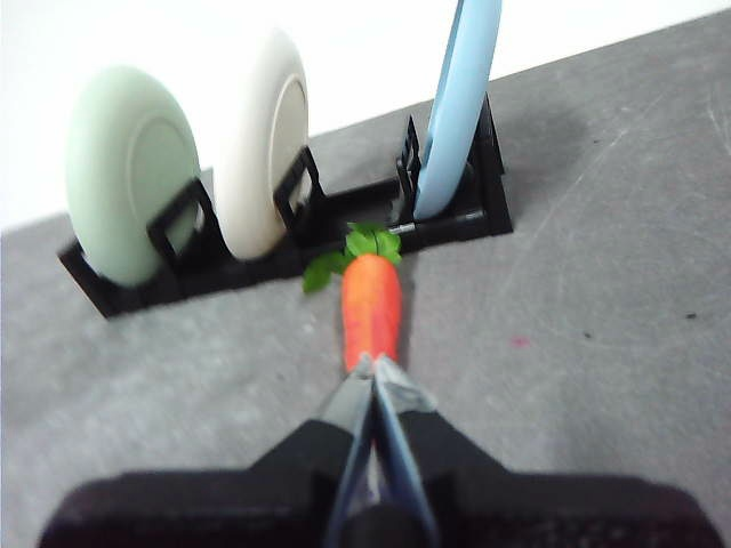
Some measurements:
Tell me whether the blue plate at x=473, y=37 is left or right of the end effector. Right
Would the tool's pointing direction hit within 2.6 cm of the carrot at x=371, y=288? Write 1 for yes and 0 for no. 0
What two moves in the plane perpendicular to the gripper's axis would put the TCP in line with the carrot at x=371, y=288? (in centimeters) 0.1 cm to the left, 5.8 cm down
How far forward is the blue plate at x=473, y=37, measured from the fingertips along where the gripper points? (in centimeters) 21.5 cm
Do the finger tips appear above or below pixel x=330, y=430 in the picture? Above
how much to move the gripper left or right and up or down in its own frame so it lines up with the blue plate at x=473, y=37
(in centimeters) 5.8 cm to the right, 9.1 cm up
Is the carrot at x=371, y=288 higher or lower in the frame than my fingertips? Higher
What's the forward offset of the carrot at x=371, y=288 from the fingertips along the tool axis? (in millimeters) 193 mm
